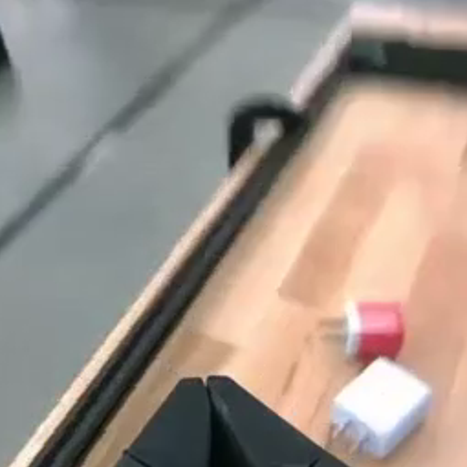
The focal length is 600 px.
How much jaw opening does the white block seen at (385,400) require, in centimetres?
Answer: Around 5.1cm, I'd say.
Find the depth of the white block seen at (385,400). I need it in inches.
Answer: The depth is 13.3in.
